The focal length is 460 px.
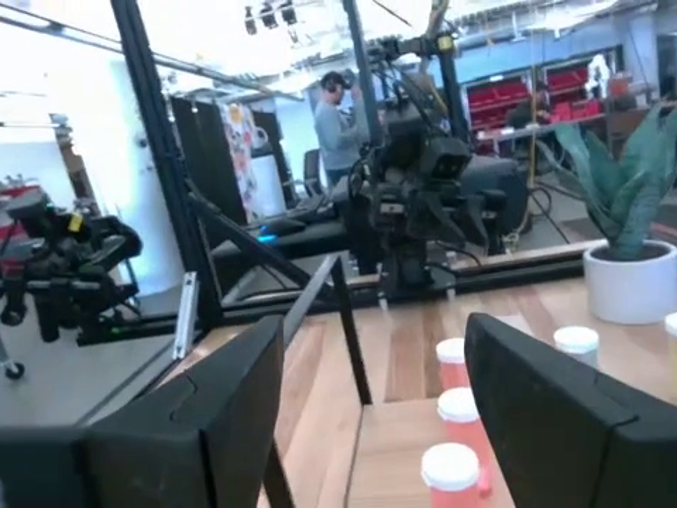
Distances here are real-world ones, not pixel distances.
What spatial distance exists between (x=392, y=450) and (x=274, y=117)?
440.6cm

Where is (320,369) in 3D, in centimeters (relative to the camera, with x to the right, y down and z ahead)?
(-2.3, 15.0, 59.6)

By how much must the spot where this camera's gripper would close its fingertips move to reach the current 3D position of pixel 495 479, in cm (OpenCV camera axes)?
(9.1, 12.5, 18.2)

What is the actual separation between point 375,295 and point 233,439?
2.368ft

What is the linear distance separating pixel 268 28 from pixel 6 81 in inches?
87.93

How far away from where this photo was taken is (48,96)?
3.693 meters

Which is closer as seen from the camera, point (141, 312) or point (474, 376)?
point (474, 376)

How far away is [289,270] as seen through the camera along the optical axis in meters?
0.831

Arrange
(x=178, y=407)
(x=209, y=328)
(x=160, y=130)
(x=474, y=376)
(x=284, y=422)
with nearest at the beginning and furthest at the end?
(x=178, y=407) < (x=474, y=376) < (x=284, y=422) < (x=160, y=130) < (x=209, y=328)

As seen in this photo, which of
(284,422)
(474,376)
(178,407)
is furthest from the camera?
(284,422)

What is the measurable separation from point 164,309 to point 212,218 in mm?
235

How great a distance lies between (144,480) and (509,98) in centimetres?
469.4

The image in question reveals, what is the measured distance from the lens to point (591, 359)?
1.032ft

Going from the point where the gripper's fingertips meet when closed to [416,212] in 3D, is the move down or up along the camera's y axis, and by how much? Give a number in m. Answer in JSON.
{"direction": "up", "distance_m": 0.072}

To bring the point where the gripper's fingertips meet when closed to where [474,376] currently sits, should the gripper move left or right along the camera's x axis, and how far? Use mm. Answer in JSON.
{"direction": "right", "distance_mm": 20}

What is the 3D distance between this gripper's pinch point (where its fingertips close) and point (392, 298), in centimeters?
68.0

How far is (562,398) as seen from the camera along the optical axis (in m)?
0.068

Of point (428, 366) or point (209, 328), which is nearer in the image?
point (428, 366)

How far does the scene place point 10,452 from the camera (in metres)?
0.035

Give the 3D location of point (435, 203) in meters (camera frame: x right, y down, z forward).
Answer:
(0.122, -0.063, 0.579)

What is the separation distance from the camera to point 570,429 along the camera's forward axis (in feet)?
0.217

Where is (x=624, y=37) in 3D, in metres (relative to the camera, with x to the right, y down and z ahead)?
(2.545, -1.931, 4.076)

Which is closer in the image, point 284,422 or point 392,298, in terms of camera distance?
point 284,422

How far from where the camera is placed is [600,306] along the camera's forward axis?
55.0 cm

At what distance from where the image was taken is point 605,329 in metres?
0.544

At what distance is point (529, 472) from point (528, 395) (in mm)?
13

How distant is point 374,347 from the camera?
627 millimetres
